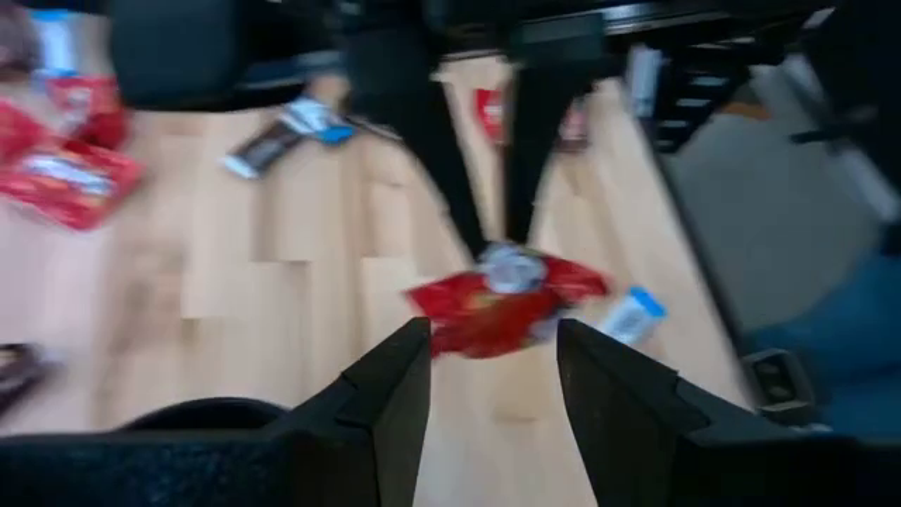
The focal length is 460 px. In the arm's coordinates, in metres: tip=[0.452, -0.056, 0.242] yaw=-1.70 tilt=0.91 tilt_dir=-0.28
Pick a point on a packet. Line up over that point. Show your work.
Packet: pixel (508, 299)
Where the gripper would land: (484, 354)
Gap right in the image ~ 0.007 m
Gap up in the image ~ 0.015 m
Image right, in the arm's axes = (cos(yaw), sin(yaw)) = (cos(-1.70), sin(-1.70)) = (-0.129, -0.992)
Image up, in the arm's axes = (-sin(yaw), cos(yaw)) = (0.992, -0.129)
Move = gap right * image right + gap up * image up = 0.007 * (-0.129, -0.992) + 0.015 * (0.992, -0.129) = (0.014, -0.009) m
Goal = tip + move = (0.452, -0.056) + (0.014, -0.009) = (0.466, -0.065) m
Distance to move = sqrt(0.014**2 + (-0.009)**2) = 0.017 m
Lined up already (within 0.02 m)? 0.017 < 0.02, so yes
